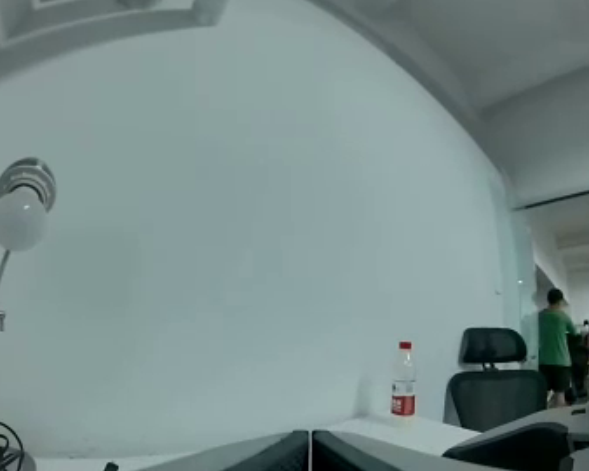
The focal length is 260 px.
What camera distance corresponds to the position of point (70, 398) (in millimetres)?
320

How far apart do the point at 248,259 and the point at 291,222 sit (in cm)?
15.5

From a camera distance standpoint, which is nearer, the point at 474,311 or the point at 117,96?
the point at 117,96

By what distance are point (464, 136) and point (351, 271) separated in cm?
156.7

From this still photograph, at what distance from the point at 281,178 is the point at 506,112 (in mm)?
3189

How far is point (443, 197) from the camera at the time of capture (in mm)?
1177

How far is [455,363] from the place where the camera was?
0.93 m

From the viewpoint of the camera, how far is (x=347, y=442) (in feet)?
0.26

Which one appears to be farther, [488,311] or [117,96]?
[488,311]

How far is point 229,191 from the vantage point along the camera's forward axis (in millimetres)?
604

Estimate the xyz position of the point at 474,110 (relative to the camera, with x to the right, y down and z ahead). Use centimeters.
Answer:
(191.8, -147.2, 254.1)

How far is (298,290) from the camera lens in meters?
0.62

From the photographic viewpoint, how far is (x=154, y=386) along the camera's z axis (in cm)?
40.1

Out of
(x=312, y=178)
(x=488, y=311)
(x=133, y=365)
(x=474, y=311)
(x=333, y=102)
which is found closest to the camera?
(x=133, y=365)

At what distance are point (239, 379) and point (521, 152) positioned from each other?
321.9cm

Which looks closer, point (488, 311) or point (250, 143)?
point (250, 143)

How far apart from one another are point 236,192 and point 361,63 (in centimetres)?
94.2

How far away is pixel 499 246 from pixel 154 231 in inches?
77.44

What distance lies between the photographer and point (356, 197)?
0.82 m

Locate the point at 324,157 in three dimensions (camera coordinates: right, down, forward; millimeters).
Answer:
(89, -234, 798)

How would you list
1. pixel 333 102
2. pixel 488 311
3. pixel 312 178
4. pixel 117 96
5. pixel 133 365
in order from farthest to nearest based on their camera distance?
pixel 488 311 > pixel 333 102 > pixel 312 178 > pixel 117 96 > pixel 133 365

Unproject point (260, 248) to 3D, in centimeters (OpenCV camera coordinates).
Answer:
(-7.7, 2.8, 60.2)

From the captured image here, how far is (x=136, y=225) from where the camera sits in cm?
48.1
